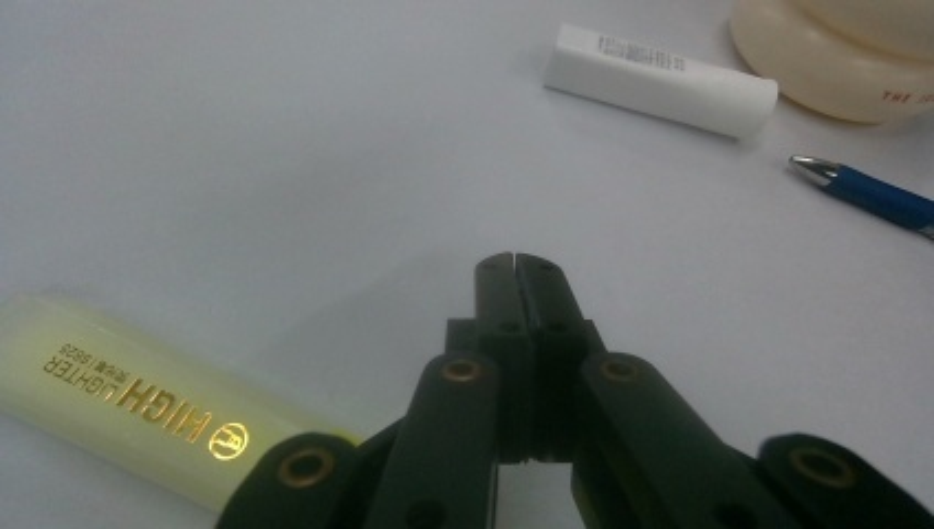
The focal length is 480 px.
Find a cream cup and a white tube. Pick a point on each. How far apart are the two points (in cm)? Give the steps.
Cream cup: at (846, 56), depth ≈ 19.6 cm
White tube: at (661, 78), depth ≈ 18.6 cm
Difference in the image plane ≈ 8.2 cm
Depth difference = 19.6 − 18.6 = 1.0 cm
Straight-line distance = √(difference in the image plane² + depth difference²) = √(8.2² + 1.0²) = 8.3 cm
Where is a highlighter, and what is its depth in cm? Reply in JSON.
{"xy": [142, 415], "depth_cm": 10.2}
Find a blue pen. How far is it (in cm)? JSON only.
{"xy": [871, 192], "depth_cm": 18.5}
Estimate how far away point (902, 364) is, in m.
0.155
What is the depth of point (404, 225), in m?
0.155
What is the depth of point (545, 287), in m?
0.092
